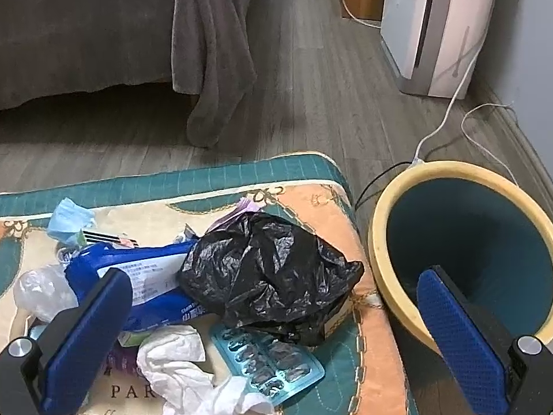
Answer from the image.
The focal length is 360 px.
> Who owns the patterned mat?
The photo can't show who owns the mat.
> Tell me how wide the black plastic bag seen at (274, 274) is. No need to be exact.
132 mm
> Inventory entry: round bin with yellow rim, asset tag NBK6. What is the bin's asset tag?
The bin's asset tag is NBK6.
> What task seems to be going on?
Clearing up trash
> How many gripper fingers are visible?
Two gripper fingers
